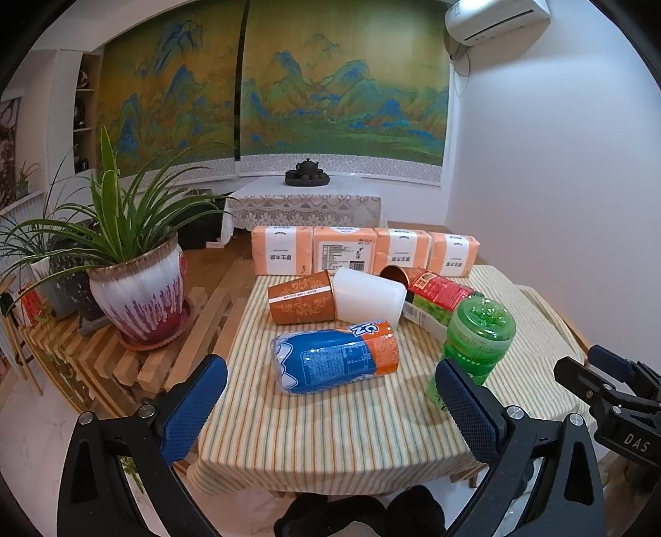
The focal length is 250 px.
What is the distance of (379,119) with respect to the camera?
151.5 centimetres

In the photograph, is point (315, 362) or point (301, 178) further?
point (301, 178)

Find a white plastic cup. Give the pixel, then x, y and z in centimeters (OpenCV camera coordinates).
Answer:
(369,298), at (4.8, 2.2, 32.5)

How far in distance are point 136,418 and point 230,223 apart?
3.914ft

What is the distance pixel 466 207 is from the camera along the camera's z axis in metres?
1.567

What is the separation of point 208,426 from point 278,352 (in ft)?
0.378

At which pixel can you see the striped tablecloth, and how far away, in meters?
[351,434], 0.219 meters

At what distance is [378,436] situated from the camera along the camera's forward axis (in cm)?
21.8

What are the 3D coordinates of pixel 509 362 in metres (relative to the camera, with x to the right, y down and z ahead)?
(0.263, 0.121, 0.297)

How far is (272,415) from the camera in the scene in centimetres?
23.3

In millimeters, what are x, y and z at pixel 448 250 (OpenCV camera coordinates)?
(235, -60, 473)

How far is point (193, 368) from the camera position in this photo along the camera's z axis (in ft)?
1.011

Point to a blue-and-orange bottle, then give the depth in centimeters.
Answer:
(337, 359), 23.7 centimeters

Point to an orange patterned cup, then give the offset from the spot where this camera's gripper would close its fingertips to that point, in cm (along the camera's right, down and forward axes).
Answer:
(300, 297), offset (-4.0, -1.3, 20.0)

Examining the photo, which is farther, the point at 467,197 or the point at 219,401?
the point at 467,197

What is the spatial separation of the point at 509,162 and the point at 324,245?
51.35 inches

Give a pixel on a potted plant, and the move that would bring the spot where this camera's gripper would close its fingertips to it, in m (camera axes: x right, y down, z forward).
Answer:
(136, 298), offset (-0.247, -0.013, 0.121)

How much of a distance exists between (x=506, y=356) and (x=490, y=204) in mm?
1334

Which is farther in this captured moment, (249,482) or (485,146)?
(485,146)

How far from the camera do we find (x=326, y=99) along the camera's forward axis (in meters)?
1.425

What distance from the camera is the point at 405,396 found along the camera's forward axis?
26.0 cm

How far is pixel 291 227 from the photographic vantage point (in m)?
0.454
